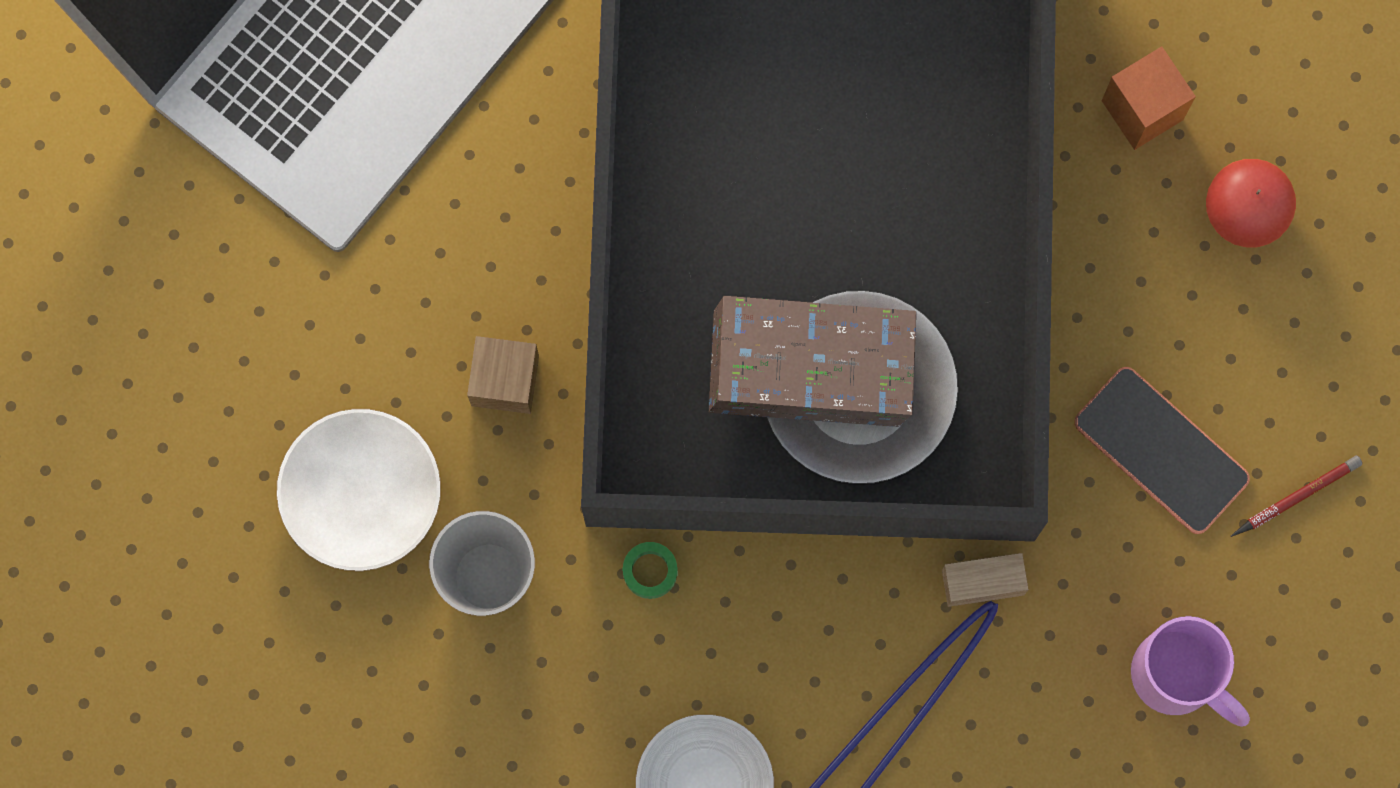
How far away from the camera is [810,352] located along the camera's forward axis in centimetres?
296.5

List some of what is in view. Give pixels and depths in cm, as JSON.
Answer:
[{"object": "cup", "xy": [482, 563], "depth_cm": 302.0}]

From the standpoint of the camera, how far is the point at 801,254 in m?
3.071

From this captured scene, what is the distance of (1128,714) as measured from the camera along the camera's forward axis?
2.999 metres

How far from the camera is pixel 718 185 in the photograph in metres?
3.083

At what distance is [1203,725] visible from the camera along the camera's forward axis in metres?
2.997

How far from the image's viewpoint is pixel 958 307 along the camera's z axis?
306.2cm

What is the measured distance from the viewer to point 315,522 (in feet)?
9.917

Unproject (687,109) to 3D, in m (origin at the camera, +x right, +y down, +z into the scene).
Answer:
(-0.011, -0.259, 3.096)

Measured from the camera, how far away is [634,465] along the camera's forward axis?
3037 millimetres

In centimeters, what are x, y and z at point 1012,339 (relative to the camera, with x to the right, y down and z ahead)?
(28.1, -4.9, 305.7)

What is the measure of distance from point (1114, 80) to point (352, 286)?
708mm

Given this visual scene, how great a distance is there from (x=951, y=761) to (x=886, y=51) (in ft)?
2.128

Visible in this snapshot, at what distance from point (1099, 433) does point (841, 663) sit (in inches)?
12.19

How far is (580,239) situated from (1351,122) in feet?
2.330
